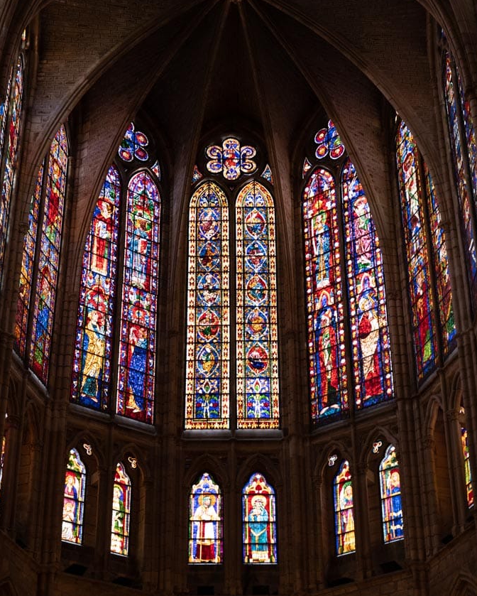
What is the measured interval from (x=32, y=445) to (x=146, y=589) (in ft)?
11.1

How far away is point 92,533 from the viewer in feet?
72.1

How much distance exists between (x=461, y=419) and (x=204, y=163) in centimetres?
959

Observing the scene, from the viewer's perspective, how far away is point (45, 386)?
73.4 feet

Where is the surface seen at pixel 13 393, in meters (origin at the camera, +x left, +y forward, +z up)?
(3.98, 20.92, -1.68)

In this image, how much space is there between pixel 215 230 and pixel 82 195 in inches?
129

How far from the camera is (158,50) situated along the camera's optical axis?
83.3 ft

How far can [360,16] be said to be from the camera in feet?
78.8

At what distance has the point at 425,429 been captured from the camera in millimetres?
21593

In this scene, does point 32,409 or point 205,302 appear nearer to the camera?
point 32,409

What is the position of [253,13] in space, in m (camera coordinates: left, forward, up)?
(-0.31, 25.24, 6.06)

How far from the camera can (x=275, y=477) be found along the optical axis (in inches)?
921

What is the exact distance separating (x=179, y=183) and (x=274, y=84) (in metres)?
3.05

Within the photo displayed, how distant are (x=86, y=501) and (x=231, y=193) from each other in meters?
8.19

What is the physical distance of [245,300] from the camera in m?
25.6

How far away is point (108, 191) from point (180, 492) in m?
6.95

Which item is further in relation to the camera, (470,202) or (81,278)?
(81,278)

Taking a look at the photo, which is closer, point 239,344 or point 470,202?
point 470,202

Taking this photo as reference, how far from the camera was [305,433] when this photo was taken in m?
23.7

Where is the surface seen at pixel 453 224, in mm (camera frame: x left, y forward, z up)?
(-3842, 21235, 1308)

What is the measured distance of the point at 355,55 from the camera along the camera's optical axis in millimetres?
24106
